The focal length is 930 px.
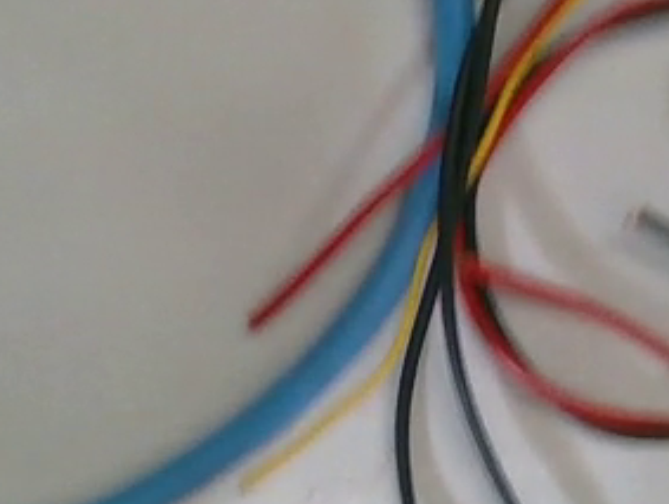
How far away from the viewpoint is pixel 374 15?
0.191m

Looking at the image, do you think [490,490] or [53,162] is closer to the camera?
[53,162]

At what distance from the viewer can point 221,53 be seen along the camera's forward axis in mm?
188

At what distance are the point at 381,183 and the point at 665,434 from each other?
89mm

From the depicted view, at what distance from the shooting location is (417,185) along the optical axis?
7.61 inches

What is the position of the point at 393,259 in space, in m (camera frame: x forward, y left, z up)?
(0.193, -0.012, -0.002)

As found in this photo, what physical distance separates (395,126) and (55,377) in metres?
0.086

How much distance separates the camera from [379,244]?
7.70 inches

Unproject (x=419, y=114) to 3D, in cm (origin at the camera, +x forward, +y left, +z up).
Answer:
(19.4, -1.8, 2.8)

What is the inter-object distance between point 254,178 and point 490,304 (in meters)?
0.057

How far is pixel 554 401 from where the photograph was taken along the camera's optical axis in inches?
8.08

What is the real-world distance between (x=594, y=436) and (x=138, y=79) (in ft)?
0.413

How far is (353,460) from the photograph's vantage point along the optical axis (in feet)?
0.661

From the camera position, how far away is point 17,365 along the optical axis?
0.623 ft

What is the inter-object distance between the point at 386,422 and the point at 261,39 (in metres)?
0.085

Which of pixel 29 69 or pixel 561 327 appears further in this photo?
pixel 561 327

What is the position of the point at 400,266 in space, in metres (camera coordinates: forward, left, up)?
(0.193, -0.014, -0.003)

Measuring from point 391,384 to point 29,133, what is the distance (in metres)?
0.089

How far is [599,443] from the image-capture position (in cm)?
20.9

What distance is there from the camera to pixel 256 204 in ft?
0.631
